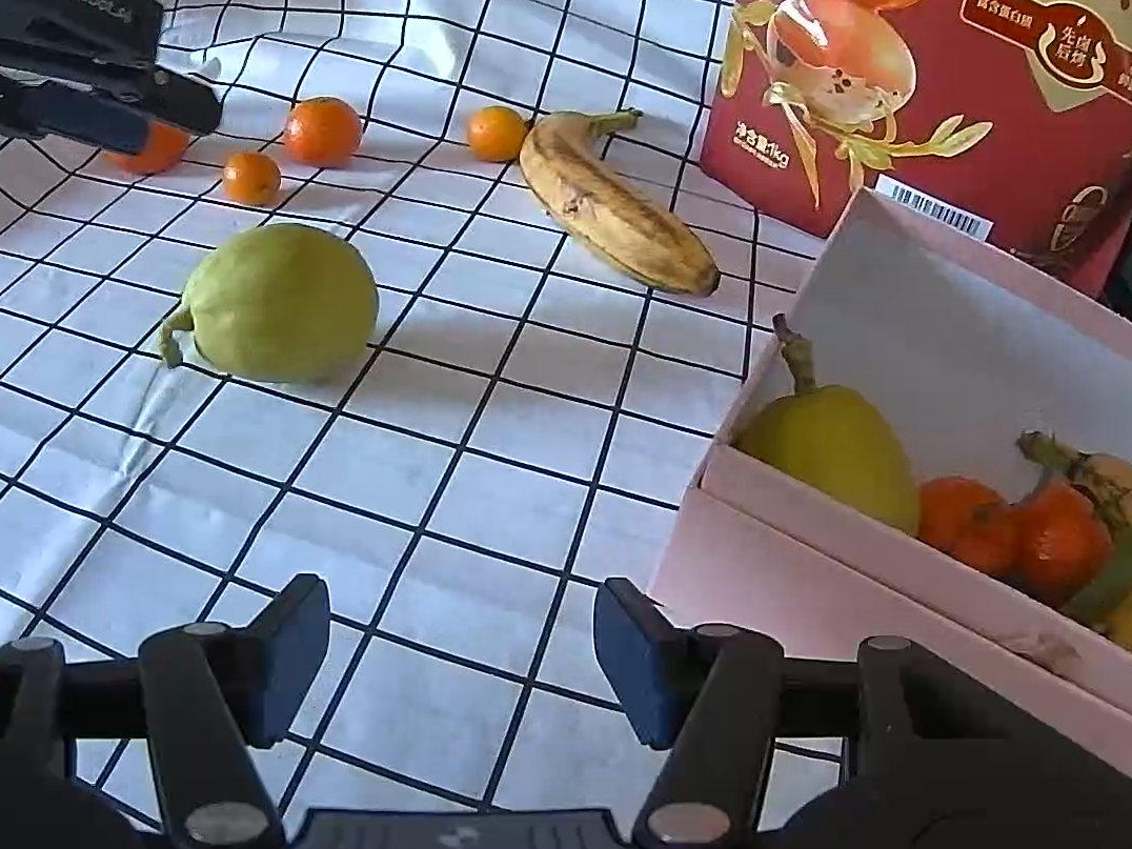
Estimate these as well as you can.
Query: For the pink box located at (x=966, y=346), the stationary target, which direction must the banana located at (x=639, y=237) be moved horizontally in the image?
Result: Right
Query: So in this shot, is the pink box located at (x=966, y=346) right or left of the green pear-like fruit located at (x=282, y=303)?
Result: Right
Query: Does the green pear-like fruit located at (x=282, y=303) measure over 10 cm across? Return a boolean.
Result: False
